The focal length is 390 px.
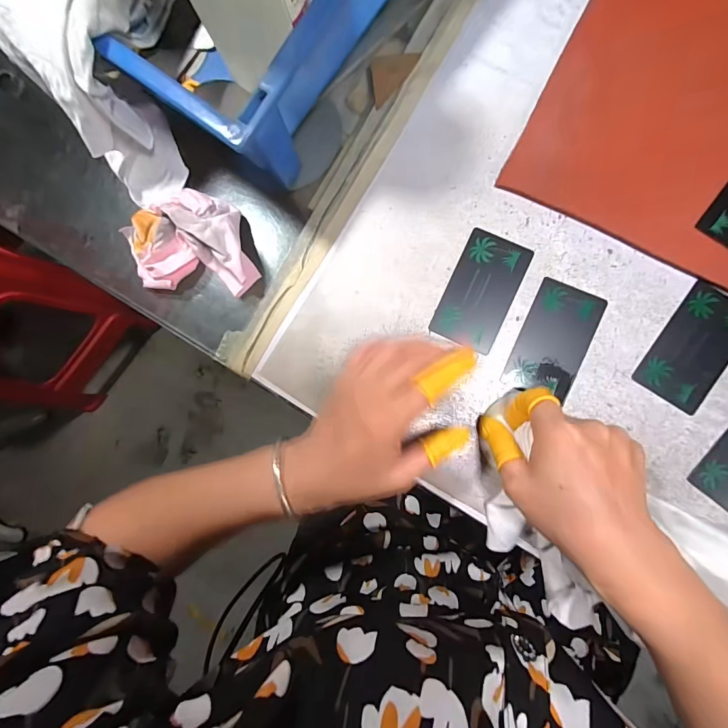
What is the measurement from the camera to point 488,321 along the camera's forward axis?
11.64 inches

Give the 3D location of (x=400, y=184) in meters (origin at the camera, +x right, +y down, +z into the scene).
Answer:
(0.029, -0.141, 0.308)

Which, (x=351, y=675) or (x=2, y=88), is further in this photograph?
(x=2, y=88)

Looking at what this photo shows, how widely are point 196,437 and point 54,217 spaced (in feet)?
2.84

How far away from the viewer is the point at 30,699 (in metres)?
0.16

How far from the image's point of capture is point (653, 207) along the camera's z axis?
0.29 meters

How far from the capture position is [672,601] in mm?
202

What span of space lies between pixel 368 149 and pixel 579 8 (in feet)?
0.63

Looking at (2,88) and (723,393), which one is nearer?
(723,393)

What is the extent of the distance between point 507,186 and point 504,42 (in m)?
0.12

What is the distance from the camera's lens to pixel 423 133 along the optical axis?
0.31 meters

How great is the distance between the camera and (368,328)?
0.991 ft

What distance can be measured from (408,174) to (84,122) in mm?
232

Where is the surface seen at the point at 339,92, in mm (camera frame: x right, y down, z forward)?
(-21, -231, 333)

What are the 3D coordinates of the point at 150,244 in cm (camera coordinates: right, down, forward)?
(-16.4, -9.2, 30.1)

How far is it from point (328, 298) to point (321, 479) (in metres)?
0.14

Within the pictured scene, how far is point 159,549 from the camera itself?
27.7 cm

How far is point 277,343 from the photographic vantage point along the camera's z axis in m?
0.31

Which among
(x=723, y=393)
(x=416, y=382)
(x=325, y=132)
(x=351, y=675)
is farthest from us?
(x=325, y=132)

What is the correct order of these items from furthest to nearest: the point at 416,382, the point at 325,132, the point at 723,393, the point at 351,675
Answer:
the point at 325,132 > the point at 723,393 > the point at 416,382 > the point at 351,675

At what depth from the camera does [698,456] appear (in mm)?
276

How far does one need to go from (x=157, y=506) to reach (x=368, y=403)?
17.9cm
